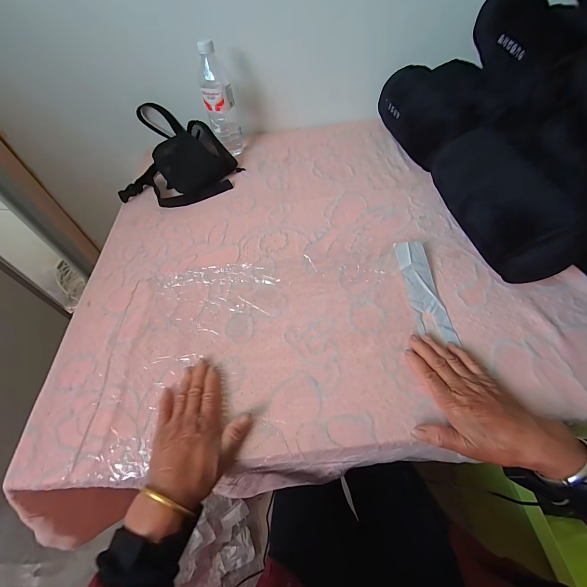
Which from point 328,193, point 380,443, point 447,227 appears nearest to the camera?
point 380,443

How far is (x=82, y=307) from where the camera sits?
1.592 ft

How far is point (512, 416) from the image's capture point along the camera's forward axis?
1.004ft

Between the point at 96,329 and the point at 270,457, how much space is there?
337 millimetres

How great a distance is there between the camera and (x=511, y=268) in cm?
41.1

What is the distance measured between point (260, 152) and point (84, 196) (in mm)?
633

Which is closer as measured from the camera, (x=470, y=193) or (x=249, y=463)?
(x=249, y=463)

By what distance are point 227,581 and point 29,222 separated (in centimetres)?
132.9

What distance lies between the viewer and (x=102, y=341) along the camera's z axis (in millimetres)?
447

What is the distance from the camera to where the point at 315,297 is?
18.13 inches

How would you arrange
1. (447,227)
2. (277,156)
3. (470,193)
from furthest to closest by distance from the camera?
(277,156) → (447,227) → (470,193)

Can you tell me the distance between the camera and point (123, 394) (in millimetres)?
394

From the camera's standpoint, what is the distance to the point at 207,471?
0.308m

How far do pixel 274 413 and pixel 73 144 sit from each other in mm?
1008

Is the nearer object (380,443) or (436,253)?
(380,443)

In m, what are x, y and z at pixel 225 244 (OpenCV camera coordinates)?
(-0.130, -0.094, 0.557)

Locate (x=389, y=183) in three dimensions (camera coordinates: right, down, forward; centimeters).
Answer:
(20.5, -23.4, 62.1)

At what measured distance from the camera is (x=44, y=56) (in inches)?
29.59

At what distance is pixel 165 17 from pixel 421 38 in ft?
2.264

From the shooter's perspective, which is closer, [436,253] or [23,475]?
[23,475]

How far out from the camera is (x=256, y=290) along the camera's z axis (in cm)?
48.2

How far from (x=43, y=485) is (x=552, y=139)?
93.3 cm

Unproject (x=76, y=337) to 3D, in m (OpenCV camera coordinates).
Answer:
(-0.341, 0.069, 0.456)
